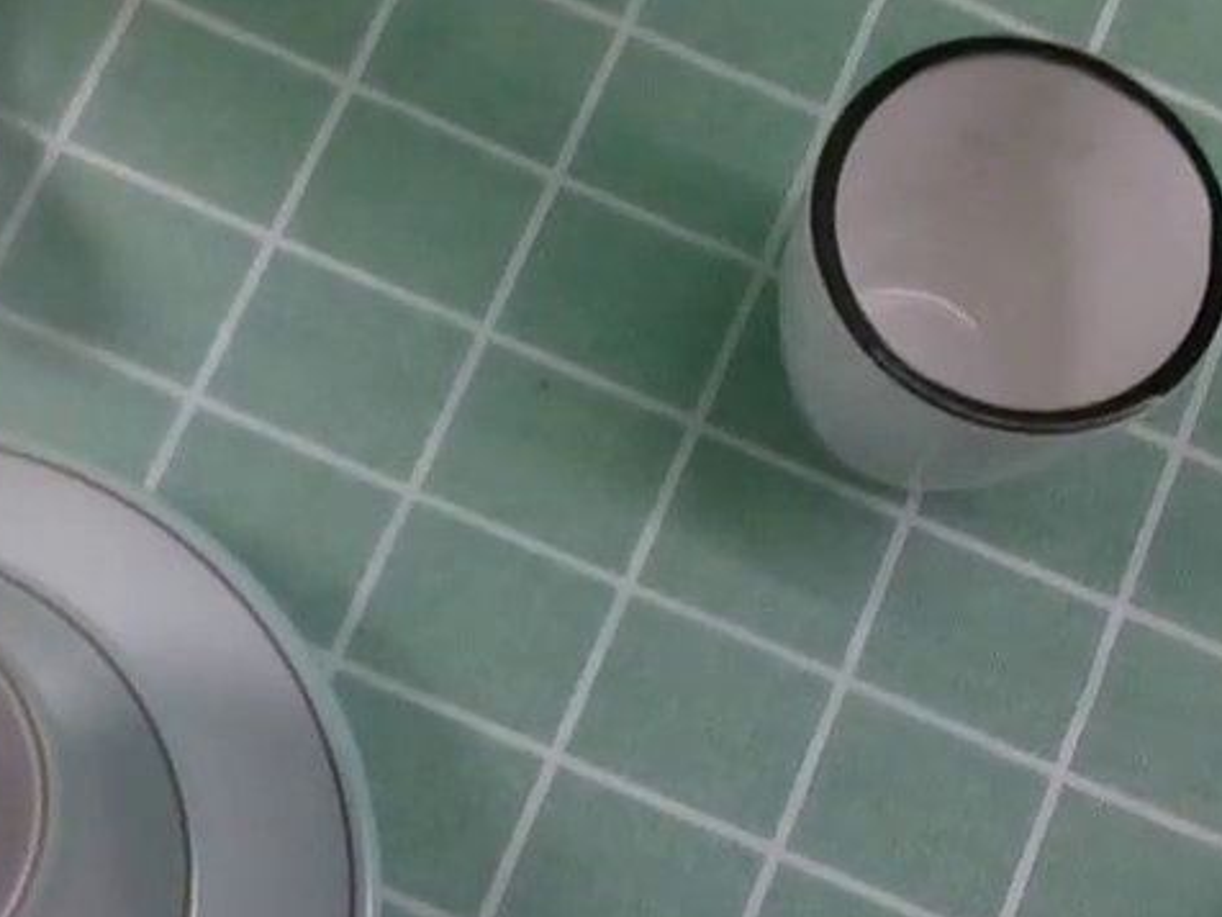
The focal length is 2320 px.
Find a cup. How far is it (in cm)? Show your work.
Pixel: (1015, 245)
Edge pixels: (783, 359), (1195, 144)
Size in pixels = √((1195 − 783)² + (359 − 144)²) = 465 px
Actual size ≈ 8.4 cm
Depth = focal length × actual size ÷ size in pixels = 2320 × 8.4 ÷ 465 = 41.9 cm
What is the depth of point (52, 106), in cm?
48.0
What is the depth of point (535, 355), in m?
0.48
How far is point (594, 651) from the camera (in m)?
0.47
